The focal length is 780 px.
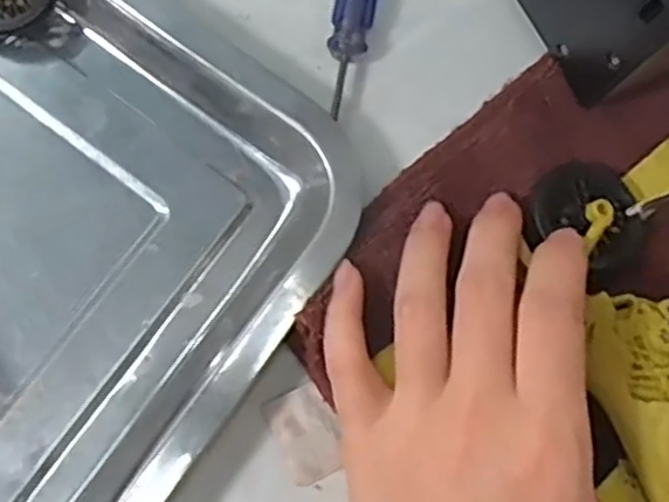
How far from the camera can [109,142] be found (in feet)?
0.889

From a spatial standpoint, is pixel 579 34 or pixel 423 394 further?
pixel 579 34

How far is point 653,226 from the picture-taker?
27.5 cm

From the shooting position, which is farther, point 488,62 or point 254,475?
point 488,62

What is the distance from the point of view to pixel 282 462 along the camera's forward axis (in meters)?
0.261

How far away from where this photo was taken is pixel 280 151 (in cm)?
27.2

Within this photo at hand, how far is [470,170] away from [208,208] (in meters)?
0.093

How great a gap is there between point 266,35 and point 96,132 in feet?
0.242

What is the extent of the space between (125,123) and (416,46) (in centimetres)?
11.4

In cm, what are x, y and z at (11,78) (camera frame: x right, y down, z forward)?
(-11.7, -6.2, 26.8)

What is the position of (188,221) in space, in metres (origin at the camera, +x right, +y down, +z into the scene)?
(-0.051, -0.010, 0.269)

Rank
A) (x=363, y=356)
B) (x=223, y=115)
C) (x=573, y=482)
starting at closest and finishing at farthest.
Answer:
1. (x=573, y=482)
2. (x=363, y=356)
3. (x=223, y=115)

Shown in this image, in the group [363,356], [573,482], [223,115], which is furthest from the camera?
[223,115]

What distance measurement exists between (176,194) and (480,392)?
121 mm

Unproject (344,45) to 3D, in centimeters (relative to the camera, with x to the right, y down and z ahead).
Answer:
(0.4, -7.6, 28.2)

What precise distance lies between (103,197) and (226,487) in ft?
0.347

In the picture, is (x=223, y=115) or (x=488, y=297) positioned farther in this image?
(x=223, y=115)

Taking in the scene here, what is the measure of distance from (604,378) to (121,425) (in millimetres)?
154

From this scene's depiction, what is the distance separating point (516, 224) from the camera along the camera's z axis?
0.873 ft

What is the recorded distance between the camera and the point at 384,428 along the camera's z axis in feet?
0.787

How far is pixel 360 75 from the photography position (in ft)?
0.958

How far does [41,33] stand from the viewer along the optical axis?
0.270 meters

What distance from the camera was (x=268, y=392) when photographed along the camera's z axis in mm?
264
